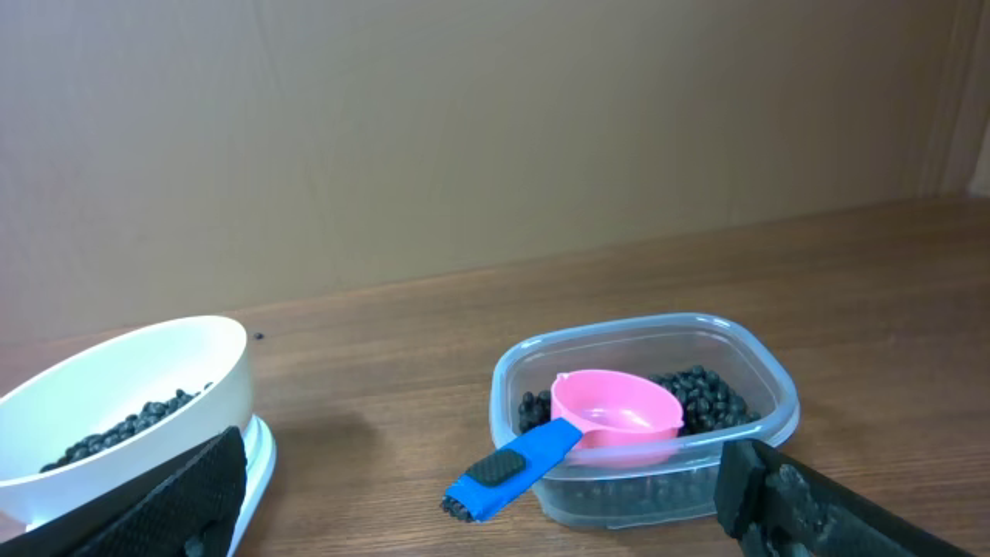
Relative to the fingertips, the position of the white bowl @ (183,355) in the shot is higher.
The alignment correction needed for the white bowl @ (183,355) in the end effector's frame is 0.249 m left and 0.152 m down.
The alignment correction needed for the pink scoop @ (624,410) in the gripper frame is 0.080 m right and 0.127 m down.
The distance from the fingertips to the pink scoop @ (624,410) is 0.226 m.
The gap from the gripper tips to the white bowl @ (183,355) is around 0.394 m.
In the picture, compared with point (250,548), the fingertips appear higher.
